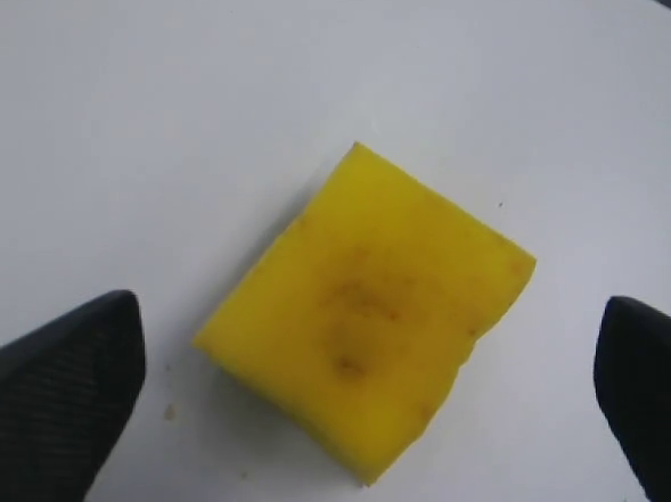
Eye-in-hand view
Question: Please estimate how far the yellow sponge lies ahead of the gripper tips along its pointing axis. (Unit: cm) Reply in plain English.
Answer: 11.5 cm along the approach axis.

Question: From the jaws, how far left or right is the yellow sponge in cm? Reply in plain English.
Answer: About 0.5 cm to the left.

